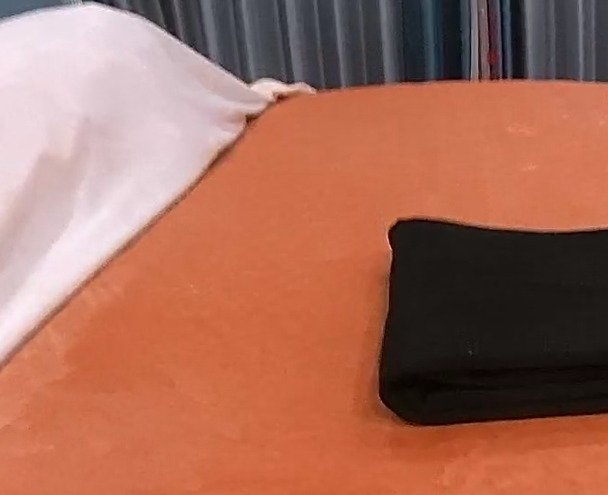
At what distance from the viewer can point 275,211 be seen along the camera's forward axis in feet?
2.56

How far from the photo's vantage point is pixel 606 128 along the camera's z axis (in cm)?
95.0

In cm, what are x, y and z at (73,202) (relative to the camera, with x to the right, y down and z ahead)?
(-32.2, -7.2, 73.8)

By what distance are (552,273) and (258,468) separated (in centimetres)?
28.2

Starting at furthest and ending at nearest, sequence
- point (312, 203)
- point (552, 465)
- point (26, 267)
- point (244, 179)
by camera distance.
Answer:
point (244, 179)
point (312, 203)
point (26, 267)
point (552, 465)

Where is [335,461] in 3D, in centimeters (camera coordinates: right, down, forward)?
(1.8, 13.9, 34.9)

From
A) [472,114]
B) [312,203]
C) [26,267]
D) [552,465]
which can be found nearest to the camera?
[552,465]

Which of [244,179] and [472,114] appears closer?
[244,179]

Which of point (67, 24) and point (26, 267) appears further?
point (67, 24)

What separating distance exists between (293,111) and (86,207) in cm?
74.8

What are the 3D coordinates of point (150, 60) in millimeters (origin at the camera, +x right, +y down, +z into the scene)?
(-307, -369, 1031)

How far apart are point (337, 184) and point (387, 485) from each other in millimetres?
567

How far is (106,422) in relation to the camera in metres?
0.43

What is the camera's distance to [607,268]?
427 millimetres

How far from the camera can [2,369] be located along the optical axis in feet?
1.76

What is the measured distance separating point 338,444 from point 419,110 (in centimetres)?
99.7

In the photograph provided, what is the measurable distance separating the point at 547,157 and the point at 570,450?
0.62 metres

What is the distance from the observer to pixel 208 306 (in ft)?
1.88

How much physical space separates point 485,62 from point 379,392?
5.974ft

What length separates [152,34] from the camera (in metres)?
1.12

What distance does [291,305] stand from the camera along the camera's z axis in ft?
1.79

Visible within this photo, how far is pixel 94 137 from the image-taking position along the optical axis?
80.6 cm

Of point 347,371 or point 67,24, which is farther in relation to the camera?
point 67,24
